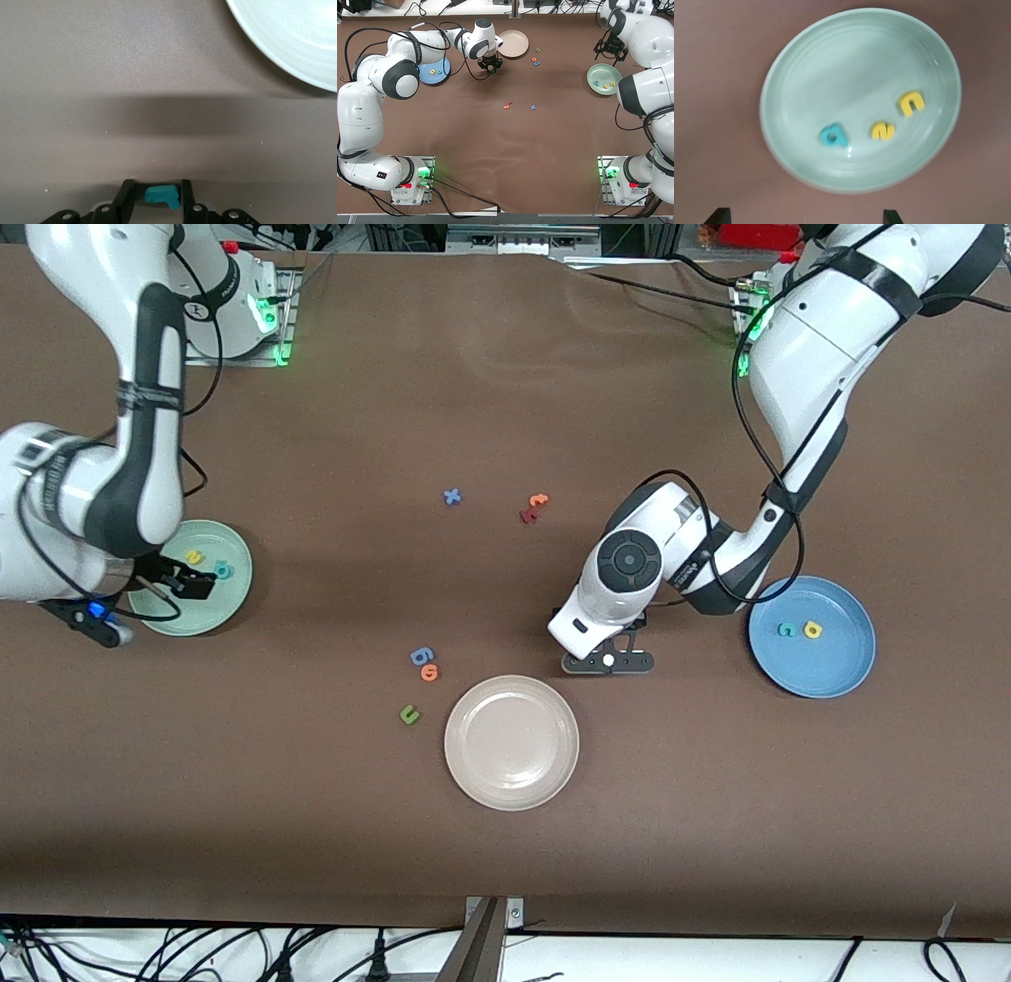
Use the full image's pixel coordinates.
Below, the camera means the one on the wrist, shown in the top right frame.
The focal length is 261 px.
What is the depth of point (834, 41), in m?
0.24
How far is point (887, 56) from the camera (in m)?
0.26
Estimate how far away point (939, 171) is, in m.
0.34
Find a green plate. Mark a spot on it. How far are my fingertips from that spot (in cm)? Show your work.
Where the fingertips would meet: at (809, 216), depth ≈ 16.4 cm
Green plate: at (832, 72), depth ≈ 26.0 cm
Forward = object depth − fingertip depth = 26.0 − 16.4 = 9.6 cm
Right of the fingertips ≈ 1.6 cm
Down from the fingertips ≈ -10.8 cm
Distance = √(forward² + right² + down²) = √(9.6² + 1.6² + (-10.8)²) = 14.5 cm
